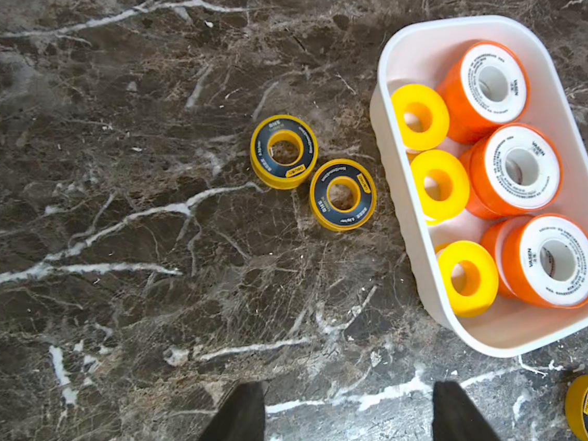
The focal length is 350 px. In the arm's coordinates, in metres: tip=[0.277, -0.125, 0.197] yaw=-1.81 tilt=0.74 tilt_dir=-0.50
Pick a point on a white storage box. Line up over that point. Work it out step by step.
White storage box: at (424, 49)
Spot straight below the gripper: (290, 327)
Error right in the picture ≈ 0.103 m
Error up in the picture ≈ 0.219 m
Picture right, in the arm's axes = (cos(yaw), sin(yaw)) = (cos(-1.81), sin(-1.81)) = (-0.237, -0.972)
Picture up, in the arm's axes = (-sin(yaw), cos(yaw)) = (0.972, -0.237)
Move = error right * picture right + error up * picture up = 0.103 * (-0.237, -0.972) + 0.219 * (0.972, -0.237) = (0.188, -0.152) m
Goal = tip + move = (0.277, -0.125) + (0.188, -0.152) = (0.465, -0.277) m
Length of the move = sqrt(0.188^2 + (-0.152)^2) = 0.242 m
Lined up already (within 0.02 m)? 0.242 >= 0.02, so no
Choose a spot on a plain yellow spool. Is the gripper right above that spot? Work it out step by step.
Plain yellow spool: at (469, 297)
Spot straight below the gripper: (290, 327)
Error right in the picture ≈ 0.141 m
Error up in the picture ≈ 0.021 m
Picture right, in the arm's axes = (cos(yaw), sin(yaw)) = (cos(-1.81), sin(-1.81)) = (-0.237, -0.972)
Picture up, in the arm's axes = (-sin(yaw), cos(yaw)) = (0.972, -0.237)
Move = error right * picture right + error up * picture up = 0.141 * (-0.237, -0.972) + 0.021 * (0.972, -0.237) = (-0.013, -0.142) m
Goal = tip + move = (0.277, -0.125) + (-0.013, -0.142) = (0.264, -0.267) m
Length of the move = sqrt((-0.013)^2 + (-0.142)^2) = 0.143 m
Lined up (within 0.02 m)? 0.143 >= 0.02, so no
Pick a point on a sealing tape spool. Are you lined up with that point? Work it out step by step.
Sealing tape spool: at (482, 90)
Spot straight below the gripper: (290, 327)
Error right in the picture ≈ 0.161 m
Error up in the picture ≈ 0.192 m
Picture right, in the arm's axes = (cos(yaw), sin(yaw)) = (cos(-1.81), sin(-1.81)) = (-0.237, -0.972)
Picture up, in the arm's axes = (-sin(yaw), cos(yaw)) = (0.972, -0.237)
Move = error right * picture right + error up * picture up = 0.161 * (-0.237, -0.972) + 0.192 * (0.972, -0.237) = (0.148, -0.202) m
Goal = tip + move = (0.277, -0.125) + (0.148, -0.202) = (0.425, -0.327) m
Length of the move = sqrt(0.148^2 + (-0.202)^2) = 0.250 m
Lined up (within 0.02 m)? 0.250 >= 0.02, so no
